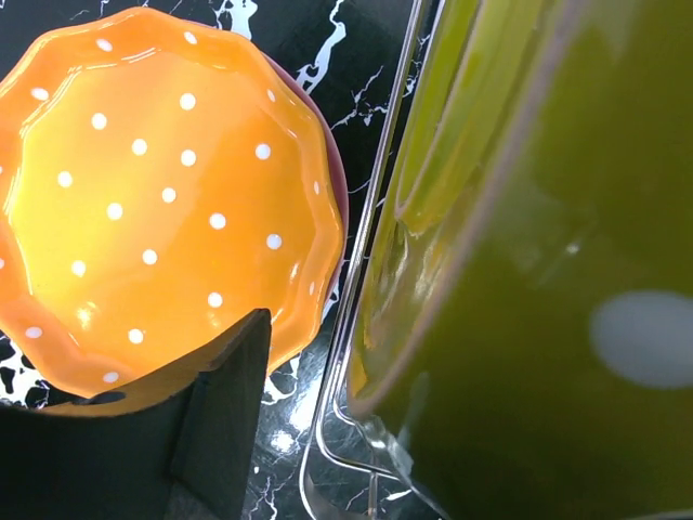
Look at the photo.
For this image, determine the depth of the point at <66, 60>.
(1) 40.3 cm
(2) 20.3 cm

(2) 20.3 cm

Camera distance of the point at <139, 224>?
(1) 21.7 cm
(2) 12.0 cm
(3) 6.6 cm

(1) 21.7 cm

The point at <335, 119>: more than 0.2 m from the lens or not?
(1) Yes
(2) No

(1) Yes

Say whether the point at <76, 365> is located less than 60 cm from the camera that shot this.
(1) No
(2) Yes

(2) Yes

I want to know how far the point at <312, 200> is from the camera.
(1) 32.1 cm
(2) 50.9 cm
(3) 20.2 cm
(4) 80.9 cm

(3) 20.2 cm

